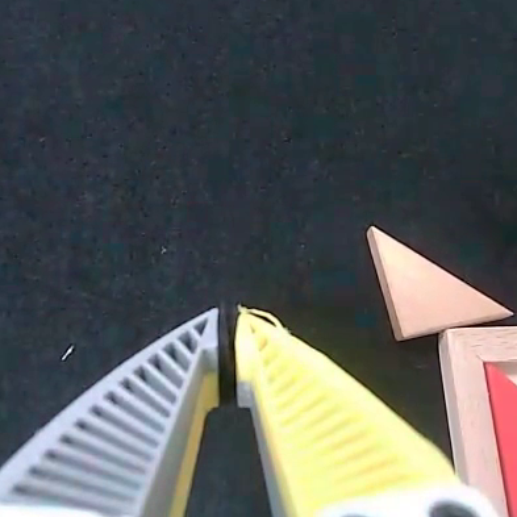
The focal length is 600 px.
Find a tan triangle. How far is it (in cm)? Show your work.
Position in the image: (422, 290)
Edges: (398, 339), (442, 269)
Size in the image = sqrt((442 - 398)^2 + (339 - 269)^2) = 83 px
Physical size ≈ 2.4 cm
Distance = focal length * physical size / size in the image = 600 * 2.4 / 83 = 17.3 cm
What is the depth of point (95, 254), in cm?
17.9
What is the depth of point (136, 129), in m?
0.19
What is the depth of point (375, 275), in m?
0.18
